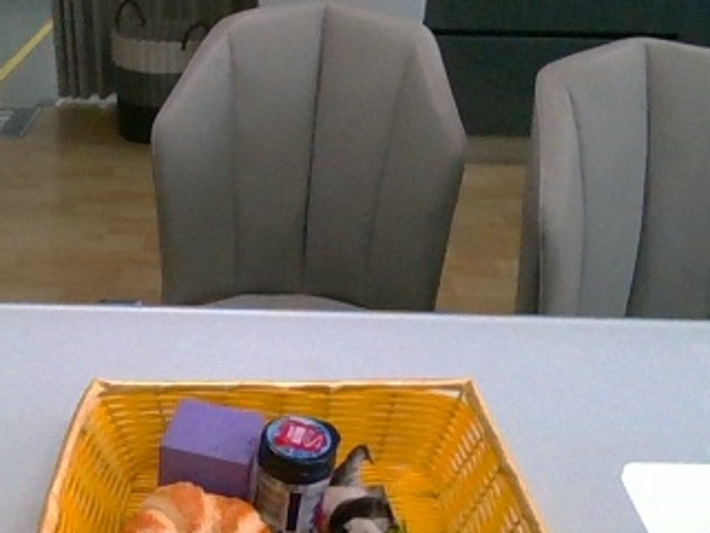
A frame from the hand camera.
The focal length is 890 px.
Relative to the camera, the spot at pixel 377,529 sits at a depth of 52 centimetres.
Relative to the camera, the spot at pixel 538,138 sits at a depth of 113 centimetres.
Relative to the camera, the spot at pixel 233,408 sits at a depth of 62 centimetres.
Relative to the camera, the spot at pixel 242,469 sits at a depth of 53 centimetres.
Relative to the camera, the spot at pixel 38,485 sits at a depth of 59 centimetres.
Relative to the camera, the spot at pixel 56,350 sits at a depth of 77 centimetres.
